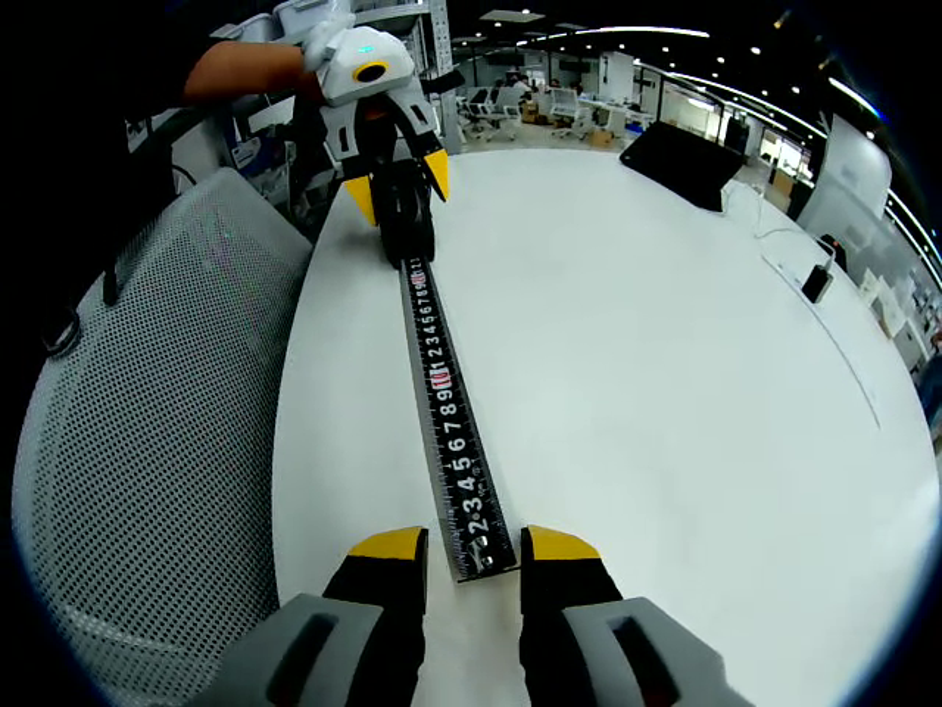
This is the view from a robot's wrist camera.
Question: What distance separates the tape measure from the camera? (in inches) Tell me briefly.
Answer: About 4.8 in from the camera.

Question: Would a ruler show the tape measure as wider than 0.4 in?
Answer: Yes

